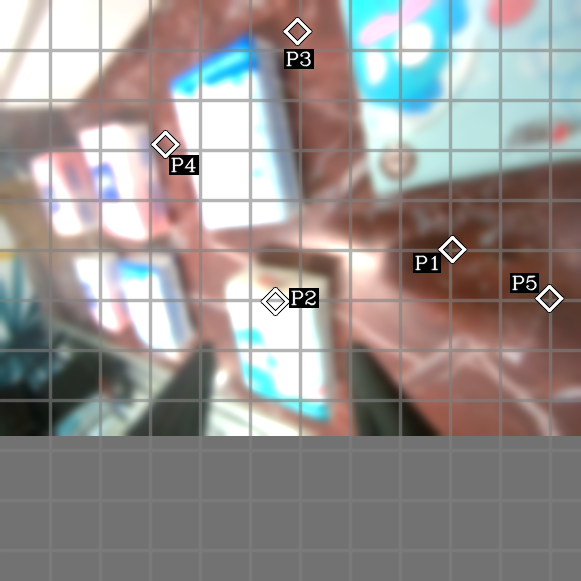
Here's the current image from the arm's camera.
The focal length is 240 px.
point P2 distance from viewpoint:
123 millimetres.
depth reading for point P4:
172 millimetres.
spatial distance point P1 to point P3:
111 millimetres.
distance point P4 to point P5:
215 millimetres.
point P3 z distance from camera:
109 millimetres.
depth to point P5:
95 millimetres.
